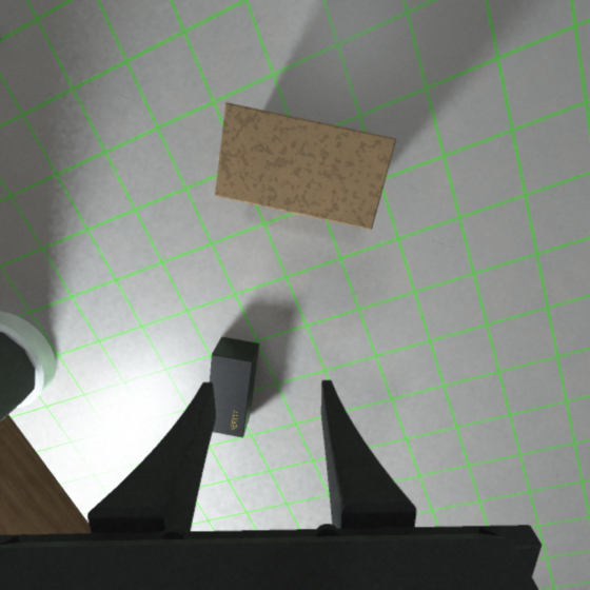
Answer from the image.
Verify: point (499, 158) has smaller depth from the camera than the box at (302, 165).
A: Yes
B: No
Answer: B
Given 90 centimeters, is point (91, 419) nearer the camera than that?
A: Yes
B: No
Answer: A
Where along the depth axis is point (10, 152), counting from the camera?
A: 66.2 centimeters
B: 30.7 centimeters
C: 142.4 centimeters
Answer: B
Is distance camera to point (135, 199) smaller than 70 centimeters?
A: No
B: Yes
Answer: B
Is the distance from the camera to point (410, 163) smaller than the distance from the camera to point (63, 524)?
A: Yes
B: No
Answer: A
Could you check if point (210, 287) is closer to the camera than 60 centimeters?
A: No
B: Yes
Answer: B
